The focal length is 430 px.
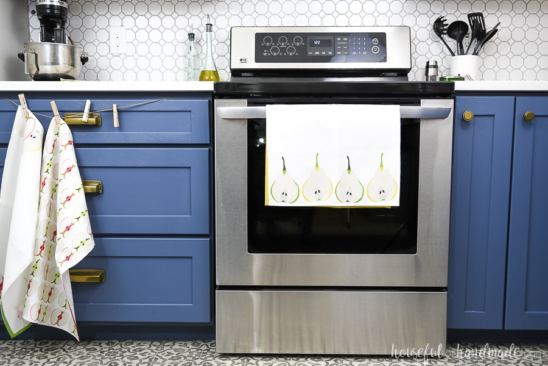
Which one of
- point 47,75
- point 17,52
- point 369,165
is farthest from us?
point 17,52

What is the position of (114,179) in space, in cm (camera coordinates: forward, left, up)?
(124, 46, 1)

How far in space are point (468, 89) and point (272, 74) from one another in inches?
23.9

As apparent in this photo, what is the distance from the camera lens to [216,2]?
1685mm

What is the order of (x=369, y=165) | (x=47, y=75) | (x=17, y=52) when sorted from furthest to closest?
1. (x=17, y=52)
2. (x=47, y=75)
3. (x=369, y=165)

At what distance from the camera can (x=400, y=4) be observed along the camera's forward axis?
167cm

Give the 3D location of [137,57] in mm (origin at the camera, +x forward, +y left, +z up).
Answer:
(1714, 539, 498)

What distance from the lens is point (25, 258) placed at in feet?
3.81

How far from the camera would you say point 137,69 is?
1.72 metres

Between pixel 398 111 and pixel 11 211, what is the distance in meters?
1.11

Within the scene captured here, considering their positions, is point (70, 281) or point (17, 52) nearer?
point (70, 281)

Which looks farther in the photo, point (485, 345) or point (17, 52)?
point (17, 52)

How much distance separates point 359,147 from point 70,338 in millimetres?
1074

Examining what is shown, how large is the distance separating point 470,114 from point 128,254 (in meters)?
1.05

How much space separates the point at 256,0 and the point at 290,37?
362 mm

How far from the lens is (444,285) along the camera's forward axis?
47.9 inches

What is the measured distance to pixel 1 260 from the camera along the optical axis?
124 centimetres

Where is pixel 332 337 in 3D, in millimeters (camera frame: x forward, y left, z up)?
(1241, -167, -443)

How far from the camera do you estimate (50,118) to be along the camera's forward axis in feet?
4.04

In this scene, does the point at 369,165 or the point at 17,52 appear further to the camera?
the point at 17,52

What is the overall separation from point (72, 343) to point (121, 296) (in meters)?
0.25

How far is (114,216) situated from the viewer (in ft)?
4.10

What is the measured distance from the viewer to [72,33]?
1.71 meters
